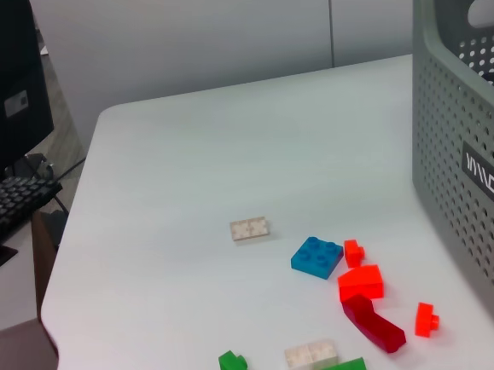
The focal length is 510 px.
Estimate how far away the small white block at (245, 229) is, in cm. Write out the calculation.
True size: about 3.2 cm
Endpoints: (231, 232), (266, 225)
Apparent size = sqrt((266 - 231)^2 + (232 - 225)^2) = 36 px
Depth = focal length * true size / apparent size = 510 * 3.2 / 36 = 45.3 cm
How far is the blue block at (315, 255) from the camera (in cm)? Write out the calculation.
True size: about 3.2 cm
Endpoints: (298, 250), (337, 263)
Apparent size = sqrt((337 - 298)^2 + (263 - 250)^2) = 41 px
Depth = focal length * true size / apparent size = 510 * 3.2 / 41 = 39.8 cm
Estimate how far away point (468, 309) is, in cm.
35.8
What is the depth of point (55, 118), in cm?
239.3
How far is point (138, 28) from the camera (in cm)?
71.6
